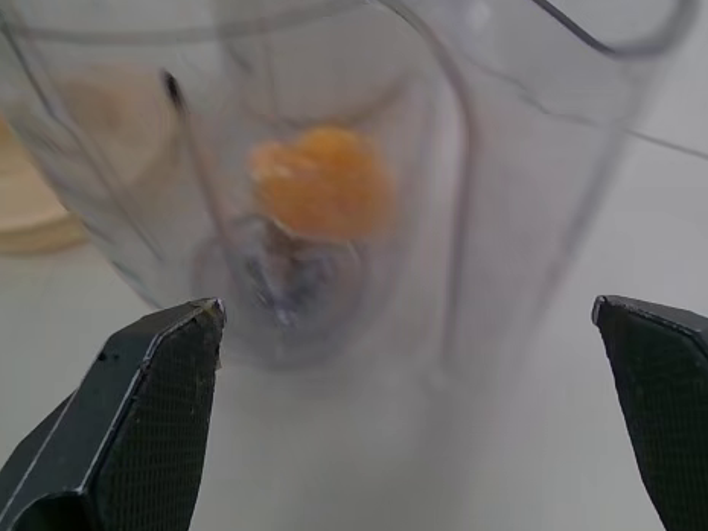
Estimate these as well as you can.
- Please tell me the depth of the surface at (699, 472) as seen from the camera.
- 0.070m
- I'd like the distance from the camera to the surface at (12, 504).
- 0.054m
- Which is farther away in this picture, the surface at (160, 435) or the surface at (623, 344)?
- the surface at (623, 344)
